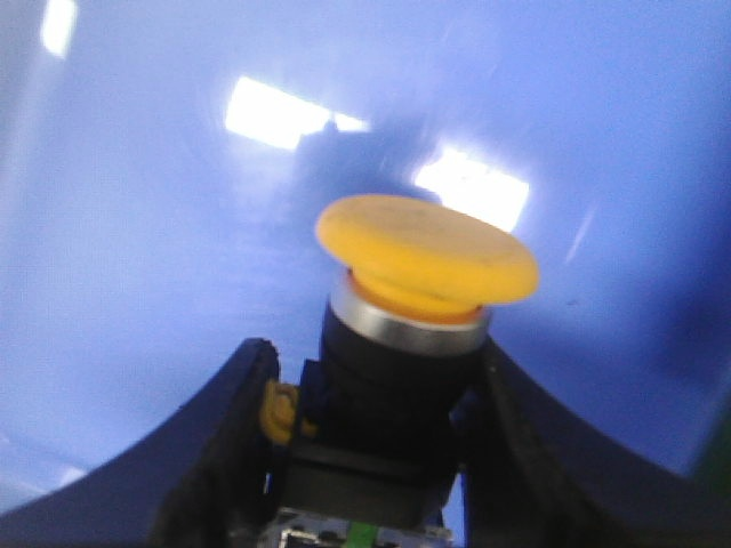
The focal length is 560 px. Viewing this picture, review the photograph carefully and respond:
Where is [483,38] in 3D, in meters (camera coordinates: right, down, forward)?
(0.033, -0.059, 0.158)

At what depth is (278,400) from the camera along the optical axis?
0.366 ft

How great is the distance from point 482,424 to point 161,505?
0.060m

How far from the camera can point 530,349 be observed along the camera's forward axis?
173 mm

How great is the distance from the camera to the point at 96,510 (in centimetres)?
6.3

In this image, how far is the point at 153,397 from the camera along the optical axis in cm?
17.8

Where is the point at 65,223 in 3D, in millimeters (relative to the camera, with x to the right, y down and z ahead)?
(-90, -8, 169)

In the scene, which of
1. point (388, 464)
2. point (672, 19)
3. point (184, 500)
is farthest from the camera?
point (672, 19)

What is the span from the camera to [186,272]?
0.562 ft

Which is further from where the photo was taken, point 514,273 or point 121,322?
point 121,322

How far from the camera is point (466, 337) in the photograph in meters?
0.104

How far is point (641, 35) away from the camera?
15.6cm

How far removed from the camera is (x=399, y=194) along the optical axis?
167 mm

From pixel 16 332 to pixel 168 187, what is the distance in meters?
0.067

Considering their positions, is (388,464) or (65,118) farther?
(65,118)

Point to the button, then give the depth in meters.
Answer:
[425, 254], 0.101 meters

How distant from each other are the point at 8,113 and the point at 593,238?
0.168 meters

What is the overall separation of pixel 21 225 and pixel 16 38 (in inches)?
2.07
